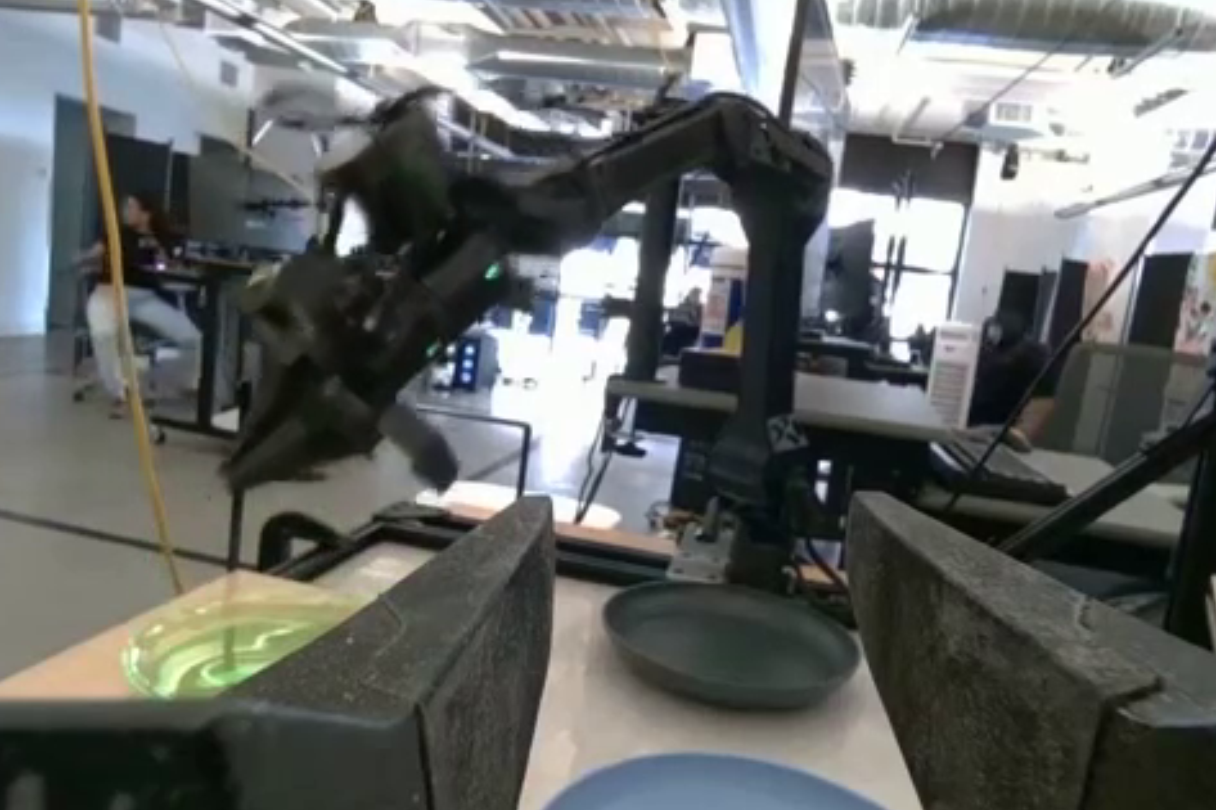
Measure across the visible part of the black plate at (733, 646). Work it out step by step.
Real size ≈ 18.9 cm
Opposite edges: (607, 626), (853, 667)
Size in pixels = √((853 - 607)² + (667 - 626)²) = 249 px
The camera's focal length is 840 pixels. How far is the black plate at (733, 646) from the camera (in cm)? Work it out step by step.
Distance from the camera = focal length · real size / size in pixels = 840 · 18.9 / 249 = 63.8 cm
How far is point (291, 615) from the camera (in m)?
0.518
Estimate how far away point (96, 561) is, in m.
2.627
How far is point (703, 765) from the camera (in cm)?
45.3
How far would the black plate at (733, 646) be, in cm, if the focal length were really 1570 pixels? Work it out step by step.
Distance from the camera = focal length · real size / size in pixels = 1570 · 18.9 / 249 = 119.2 cm
